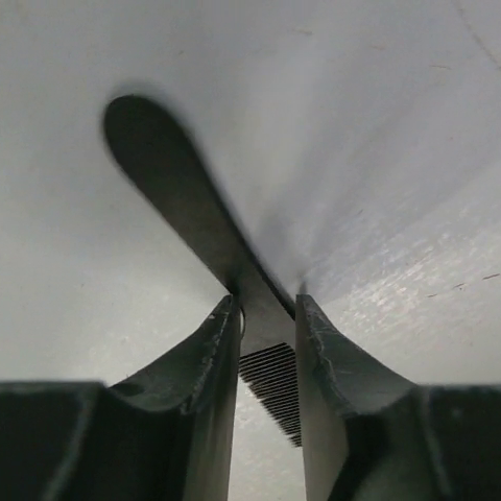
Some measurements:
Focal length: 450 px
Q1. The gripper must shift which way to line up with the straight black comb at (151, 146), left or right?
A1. Left.

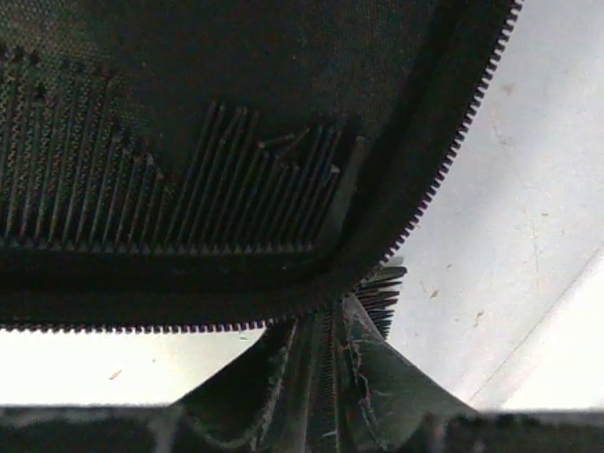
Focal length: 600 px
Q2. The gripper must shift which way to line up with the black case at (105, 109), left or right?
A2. Left.

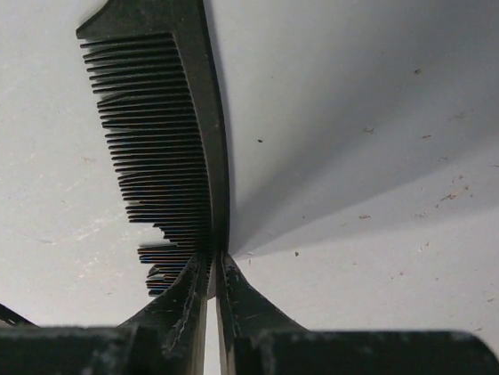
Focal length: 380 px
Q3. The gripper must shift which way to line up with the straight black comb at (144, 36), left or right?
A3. Left.

